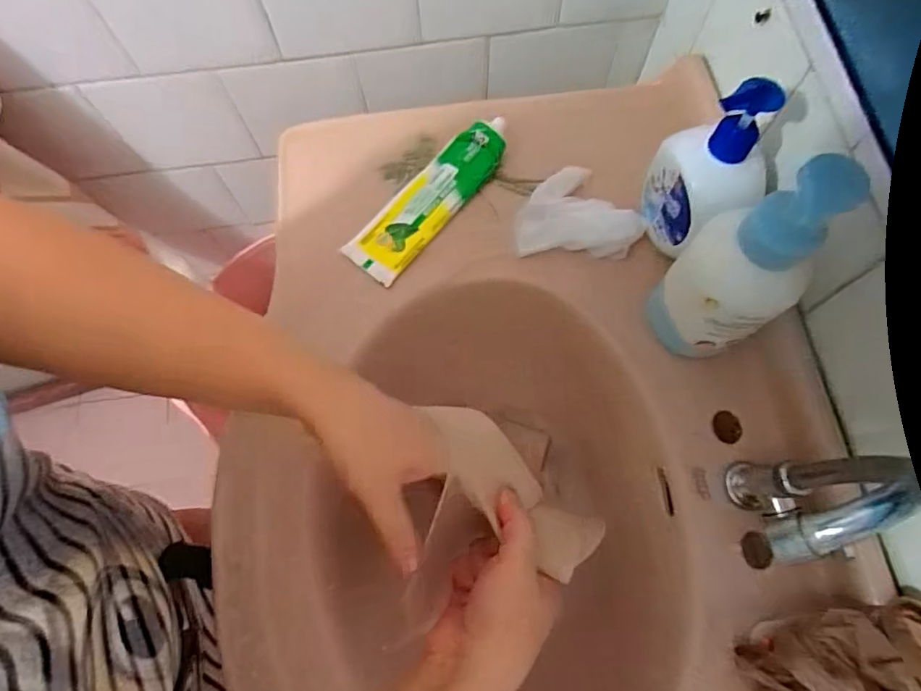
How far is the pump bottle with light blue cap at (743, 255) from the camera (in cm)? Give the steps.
Edge pixels: (651, 330), (869, 181)
Actual size ≈ 19.0 cm
Apparent size = √((869 − 651)² + (330 − 181)²) = 264 px
Focal length ≈ 550 px
Distance = focal length × actual size / apparent size = 550 × 19.0 / 264 = 39.6 cm
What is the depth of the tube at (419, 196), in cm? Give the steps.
Edge pixels: (360, 269), (505, 124)
Actual size ≈ 19.3 cm
Apparent size = √((505 − 360)² + (269 − 124)²) = 205 px
Distance = focal length × actual size / apparent size = 550 × 19.3 / 205 = 51.8 cm
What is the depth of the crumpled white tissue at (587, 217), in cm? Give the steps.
Edge pixels: (514, 226), (645, 226)
Actual size ≈ 12.2 cm
Apparent size = 645 − 514 = 131 px
Distance = focal length × actual size / apparent size = 550 × 12.2 / 131 = 51.2 cm
